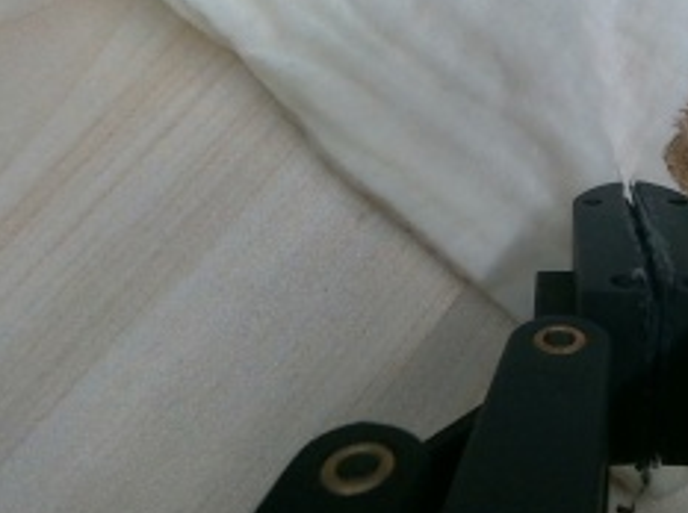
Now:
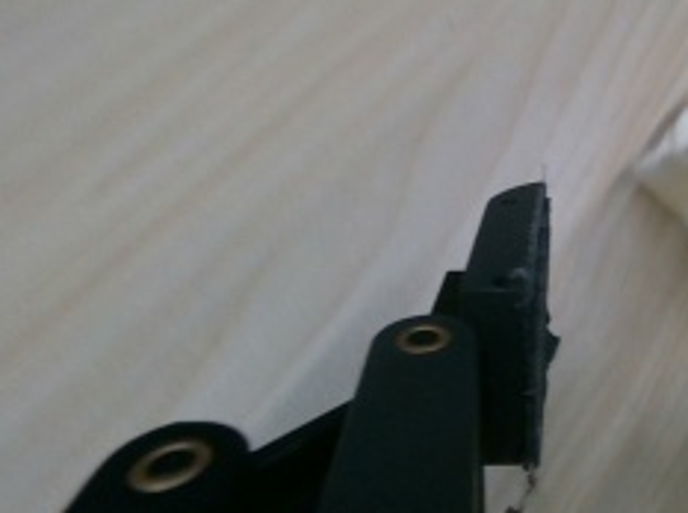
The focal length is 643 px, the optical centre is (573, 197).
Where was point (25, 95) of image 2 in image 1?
out of view
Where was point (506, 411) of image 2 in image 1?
on the gripper
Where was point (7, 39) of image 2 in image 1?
out of view
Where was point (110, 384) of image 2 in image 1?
out of view
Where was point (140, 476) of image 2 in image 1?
on the gripper
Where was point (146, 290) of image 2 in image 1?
out of view
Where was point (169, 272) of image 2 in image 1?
out of view
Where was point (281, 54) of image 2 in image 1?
out of view
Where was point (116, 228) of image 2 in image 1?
out of view
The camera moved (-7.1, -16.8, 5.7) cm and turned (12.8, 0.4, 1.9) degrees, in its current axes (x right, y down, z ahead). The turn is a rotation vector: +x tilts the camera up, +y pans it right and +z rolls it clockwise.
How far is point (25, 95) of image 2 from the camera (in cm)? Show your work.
In image 1: out of view, so can't triangulate
Depth by eye ≈ 17.4 cm
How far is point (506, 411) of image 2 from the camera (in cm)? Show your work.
In image 1: it moves with the camera, so can't triangulate
Depth by eye ≈ 7.9 cm
